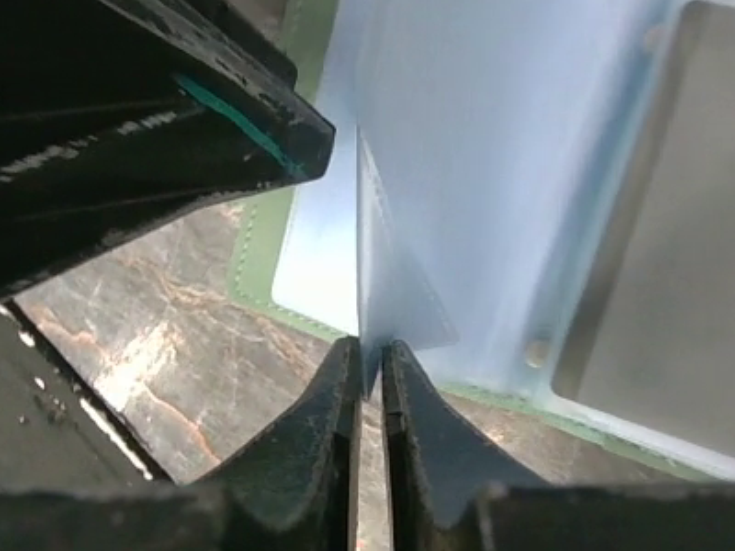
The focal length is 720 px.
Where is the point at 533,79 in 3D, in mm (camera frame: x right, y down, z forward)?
(35, -42, 152)

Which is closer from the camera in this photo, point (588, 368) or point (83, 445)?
point (588, 368)

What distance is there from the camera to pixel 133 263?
0.202m

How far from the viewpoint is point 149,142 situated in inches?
4.72

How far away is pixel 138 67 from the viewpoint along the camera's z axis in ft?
0.354

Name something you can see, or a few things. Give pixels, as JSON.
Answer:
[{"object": "clear pocket leaf", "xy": [493, 140]}]

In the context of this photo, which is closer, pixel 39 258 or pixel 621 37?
pixel 39 258

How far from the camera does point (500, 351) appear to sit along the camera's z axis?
16.6cm

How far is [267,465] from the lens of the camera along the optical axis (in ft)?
0.277

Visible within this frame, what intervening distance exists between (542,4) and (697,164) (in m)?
0.046

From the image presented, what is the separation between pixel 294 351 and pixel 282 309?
1.2 cm

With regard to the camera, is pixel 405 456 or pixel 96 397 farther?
pixel 96 397

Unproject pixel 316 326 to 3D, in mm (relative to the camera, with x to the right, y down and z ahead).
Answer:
(-13, 13, 187)

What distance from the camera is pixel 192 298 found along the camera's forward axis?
0.198 m

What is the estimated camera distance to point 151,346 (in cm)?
20.6

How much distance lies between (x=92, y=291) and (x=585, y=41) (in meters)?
0.148

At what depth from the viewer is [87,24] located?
98 millimetres

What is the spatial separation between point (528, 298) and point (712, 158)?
4.8cm
